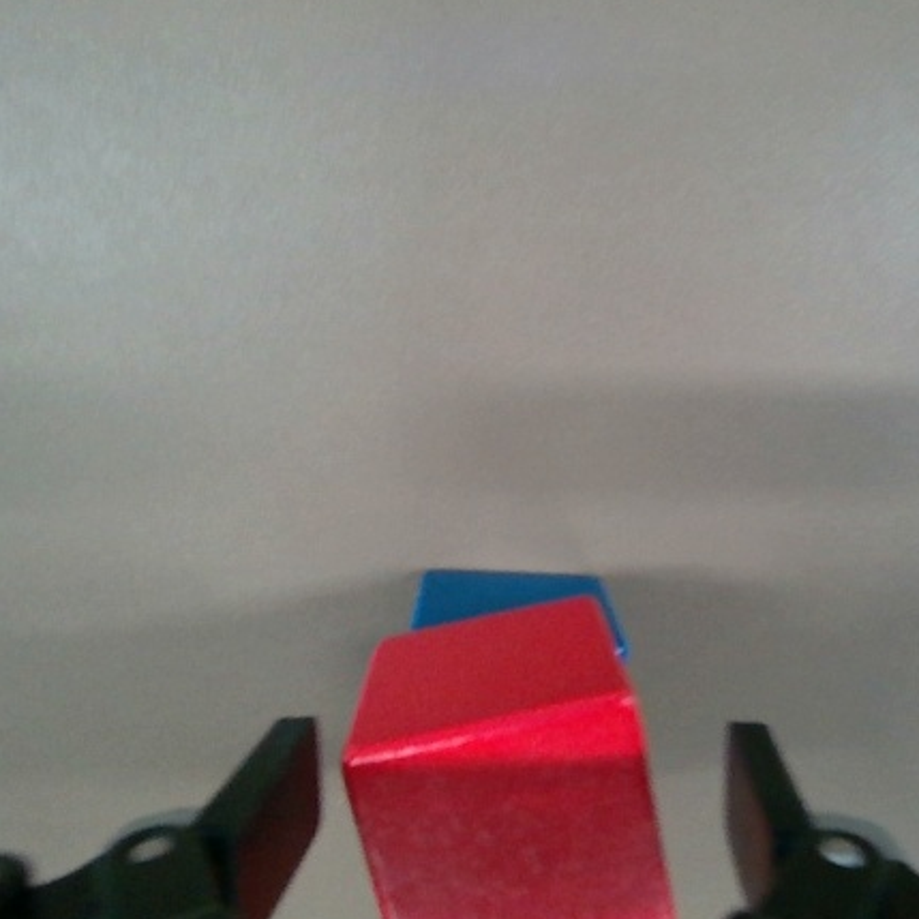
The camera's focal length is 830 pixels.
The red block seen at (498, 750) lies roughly 2.5 centimeters from the fingertips.
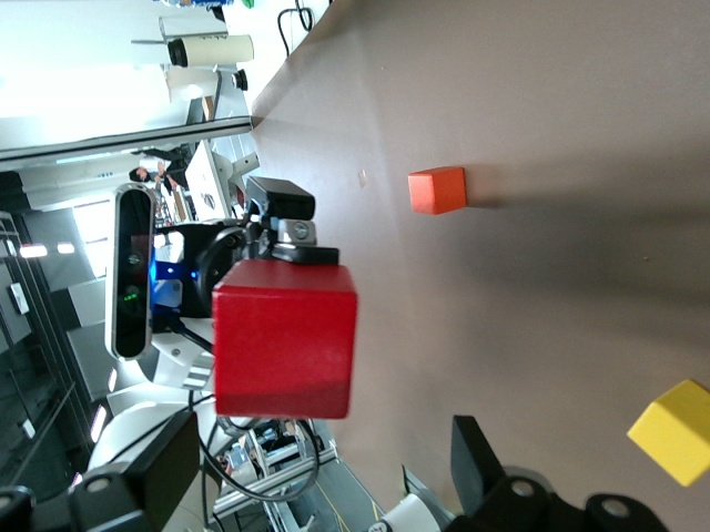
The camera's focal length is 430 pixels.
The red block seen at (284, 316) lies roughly 4.5 centimeters from the fingertips.
